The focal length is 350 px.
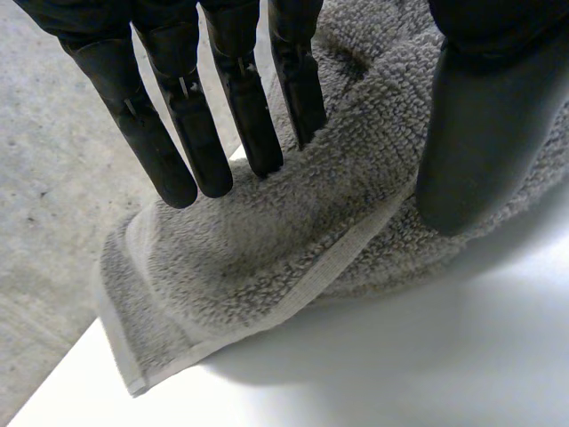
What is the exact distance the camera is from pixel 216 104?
74.8 cm

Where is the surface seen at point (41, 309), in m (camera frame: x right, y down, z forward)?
(-0.316, 0.120, 0.448)

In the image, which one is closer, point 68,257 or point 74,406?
point 74,406

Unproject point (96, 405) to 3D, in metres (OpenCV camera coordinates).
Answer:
(-0.151, 0.151, 0.276)

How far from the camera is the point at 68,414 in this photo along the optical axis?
303 millimetres

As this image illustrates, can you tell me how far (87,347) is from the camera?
41.6 cm

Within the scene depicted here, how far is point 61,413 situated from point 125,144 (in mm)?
408

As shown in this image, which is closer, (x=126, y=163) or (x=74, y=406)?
(x=74, y=406)

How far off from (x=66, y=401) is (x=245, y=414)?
27.1 centimetres

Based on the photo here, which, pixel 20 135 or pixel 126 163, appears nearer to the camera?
pixel 20 135

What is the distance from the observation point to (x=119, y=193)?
556mm

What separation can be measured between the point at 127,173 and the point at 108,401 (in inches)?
15.56

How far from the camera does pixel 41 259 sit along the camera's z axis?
0.462 metres

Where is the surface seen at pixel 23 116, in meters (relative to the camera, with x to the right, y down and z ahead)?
(-0.371, -0.141, 0.489)

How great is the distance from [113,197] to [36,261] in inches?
5.52

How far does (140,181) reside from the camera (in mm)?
586

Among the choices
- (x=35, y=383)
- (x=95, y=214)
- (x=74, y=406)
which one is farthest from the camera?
(x=95, y=214)

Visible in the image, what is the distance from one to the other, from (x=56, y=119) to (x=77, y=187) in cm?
10.8

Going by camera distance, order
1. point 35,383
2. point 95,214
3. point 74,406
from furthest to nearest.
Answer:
point 95,214
point 35,383
point 74,406

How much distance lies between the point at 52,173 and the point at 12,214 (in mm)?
77

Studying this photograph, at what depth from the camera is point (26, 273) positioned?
44.7 centimetres

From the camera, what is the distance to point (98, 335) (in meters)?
0.421

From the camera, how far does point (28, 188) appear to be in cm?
47.2
